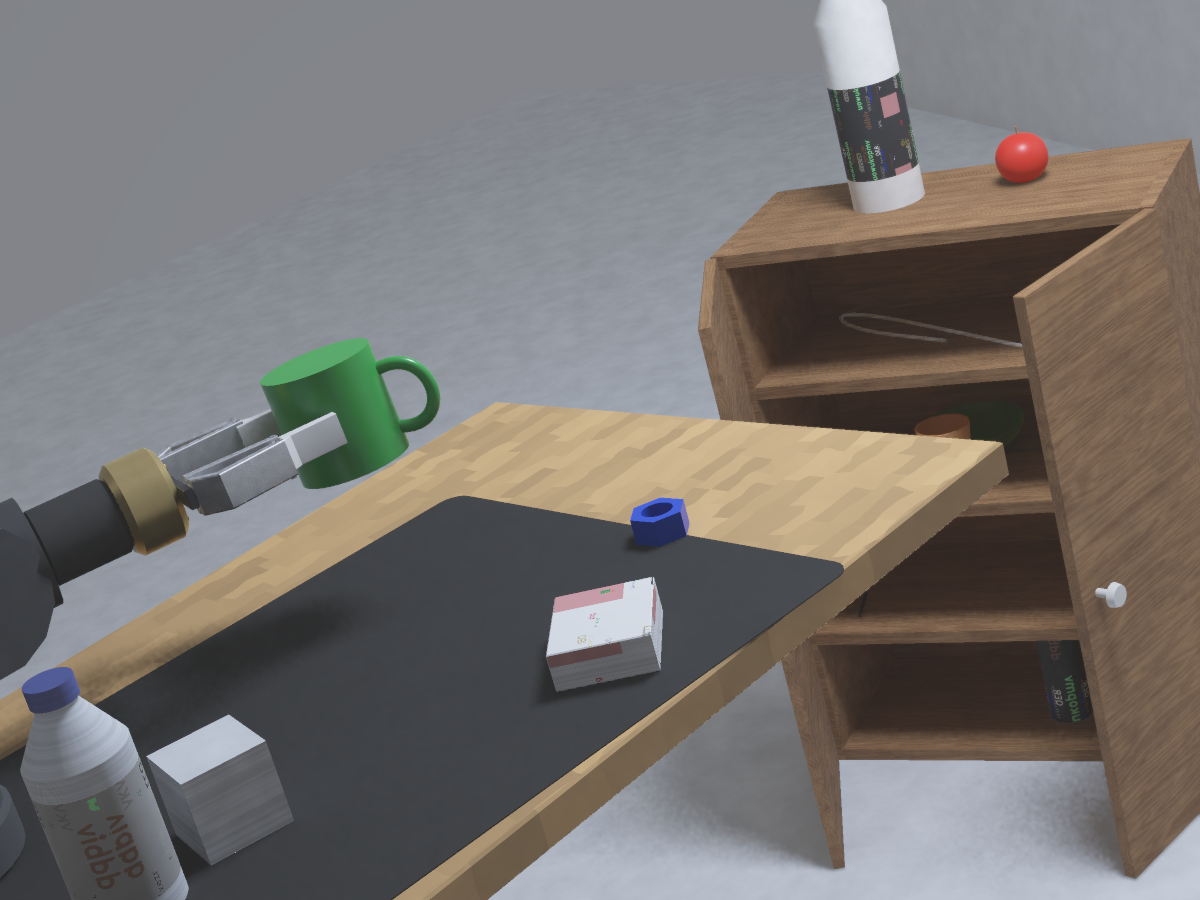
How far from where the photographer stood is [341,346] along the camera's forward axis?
1554 mm

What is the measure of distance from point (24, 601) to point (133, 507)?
97 millimetres

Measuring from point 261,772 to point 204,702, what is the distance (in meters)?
0.226

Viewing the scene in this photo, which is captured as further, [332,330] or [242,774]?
[332,330]

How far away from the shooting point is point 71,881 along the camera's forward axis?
4.013 ft

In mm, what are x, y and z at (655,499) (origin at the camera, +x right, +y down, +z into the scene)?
(42, 37, 1581)

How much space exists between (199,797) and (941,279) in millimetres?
1640

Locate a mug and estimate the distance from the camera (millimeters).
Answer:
(354, 404), 1511 millimeters

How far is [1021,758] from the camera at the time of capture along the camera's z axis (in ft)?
8.766

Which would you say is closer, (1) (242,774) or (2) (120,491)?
(1) (242,774)

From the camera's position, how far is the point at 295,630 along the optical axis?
1578mm

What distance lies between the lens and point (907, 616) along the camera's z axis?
270.0cm

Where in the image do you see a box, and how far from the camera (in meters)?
[605,634], 1.372 meters

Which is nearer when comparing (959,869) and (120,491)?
(120,491)

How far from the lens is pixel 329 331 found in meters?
5.338

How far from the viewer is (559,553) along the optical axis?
1.586 metres

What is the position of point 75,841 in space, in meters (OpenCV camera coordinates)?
(-0.300, 0.224, 1.206)

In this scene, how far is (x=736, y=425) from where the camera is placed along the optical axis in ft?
5.708

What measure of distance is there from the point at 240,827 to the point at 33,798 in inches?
5.31
